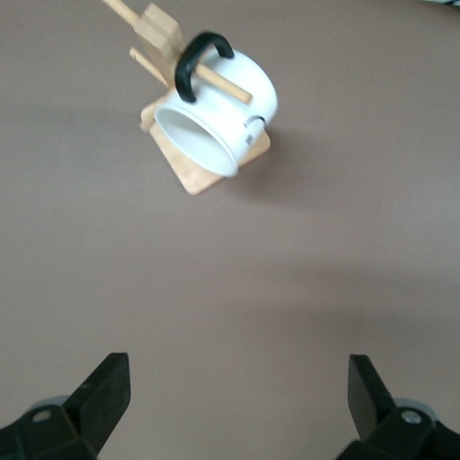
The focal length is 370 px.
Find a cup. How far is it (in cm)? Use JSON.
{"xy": [214, 128], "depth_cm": 32.2}
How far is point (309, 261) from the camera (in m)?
0.634
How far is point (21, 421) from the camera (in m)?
0.103
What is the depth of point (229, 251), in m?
0.629
